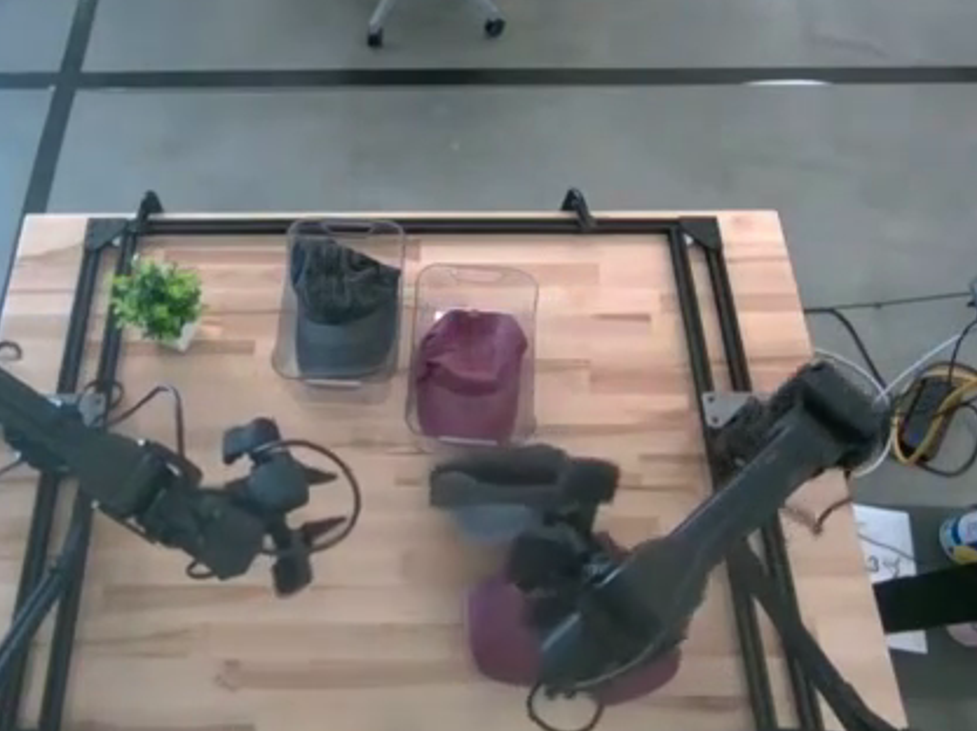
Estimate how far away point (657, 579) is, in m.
0.595
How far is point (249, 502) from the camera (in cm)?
75.2
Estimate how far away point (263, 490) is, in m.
0.743
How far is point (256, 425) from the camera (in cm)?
81.9
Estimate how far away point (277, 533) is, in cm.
78.1
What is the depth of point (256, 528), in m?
0.764
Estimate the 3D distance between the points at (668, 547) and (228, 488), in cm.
41.8
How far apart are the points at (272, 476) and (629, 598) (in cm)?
34.5
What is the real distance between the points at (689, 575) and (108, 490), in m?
0.507
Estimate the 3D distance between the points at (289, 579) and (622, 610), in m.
0.320
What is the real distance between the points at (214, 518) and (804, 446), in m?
0.500
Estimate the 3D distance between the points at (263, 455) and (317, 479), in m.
0.119
